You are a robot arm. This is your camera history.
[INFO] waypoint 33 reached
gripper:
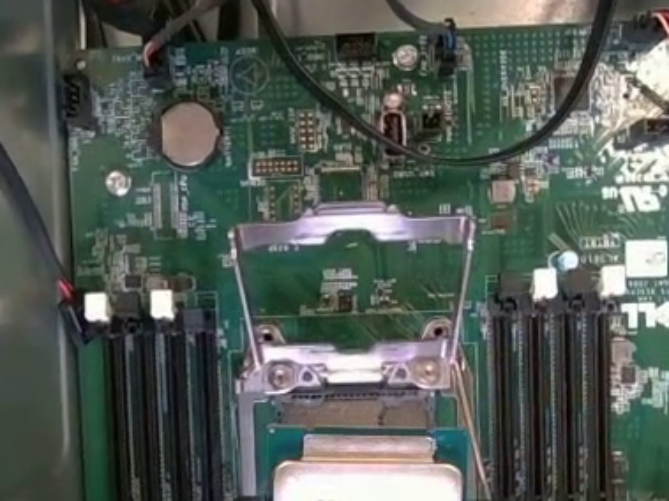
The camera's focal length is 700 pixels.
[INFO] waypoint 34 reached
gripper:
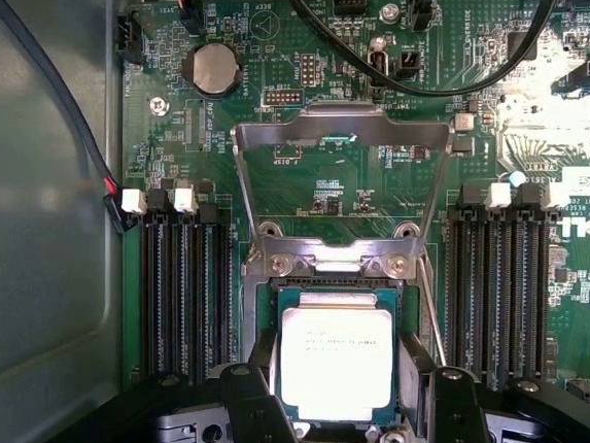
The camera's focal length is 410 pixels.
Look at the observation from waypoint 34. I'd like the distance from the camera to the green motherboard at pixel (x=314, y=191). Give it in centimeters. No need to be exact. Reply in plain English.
Looks like 16 cm.

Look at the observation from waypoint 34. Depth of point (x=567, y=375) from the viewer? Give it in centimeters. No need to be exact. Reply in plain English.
I'd estimate 15 cm.

